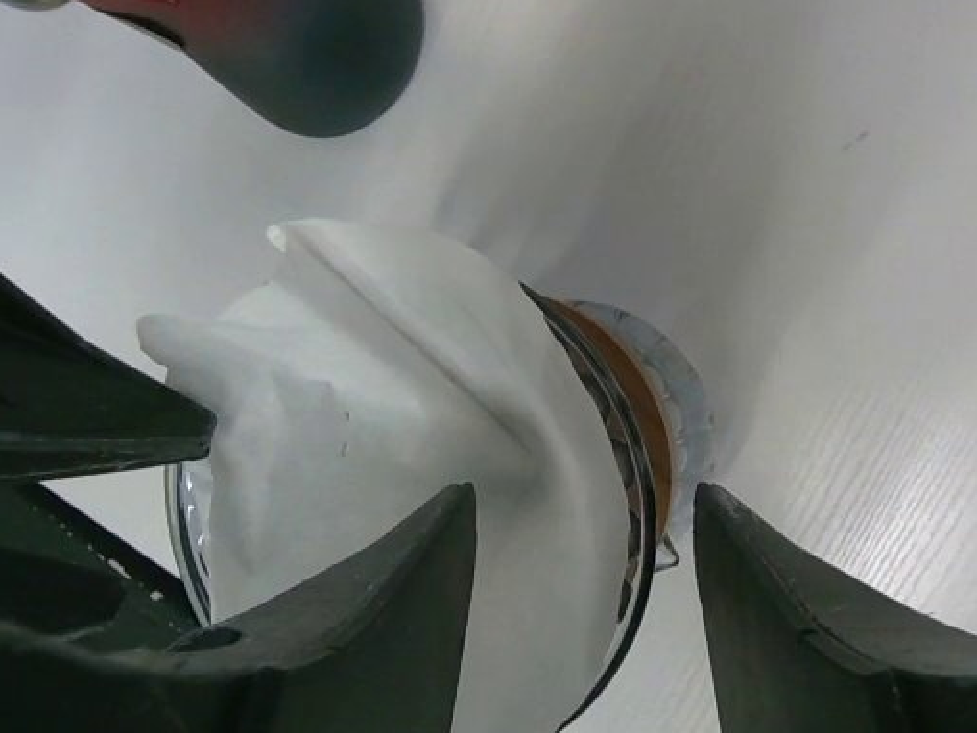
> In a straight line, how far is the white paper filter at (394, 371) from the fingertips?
48 mm
